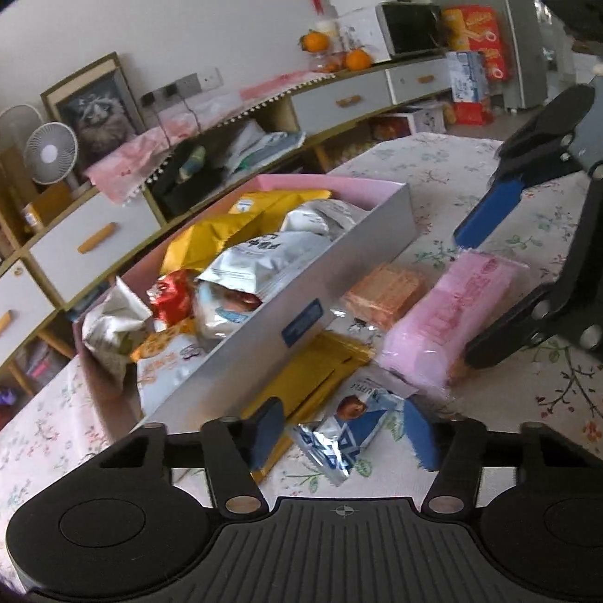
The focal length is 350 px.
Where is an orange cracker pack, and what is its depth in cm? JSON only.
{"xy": [386, 291], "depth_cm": 19.5}
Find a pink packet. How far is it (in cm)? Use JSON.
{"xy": [456, 316], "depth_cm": 16.1}
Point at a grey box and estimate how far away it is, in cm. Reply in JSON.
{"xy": [358, 259], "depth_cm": 21.7}
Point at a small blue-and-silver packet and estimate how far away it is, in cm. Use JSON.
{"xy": [349, 431], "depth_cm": 14.5}
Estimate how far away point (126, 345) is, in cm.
22.9
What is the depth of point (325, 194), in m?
0.280
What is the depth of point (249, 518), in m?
0.055
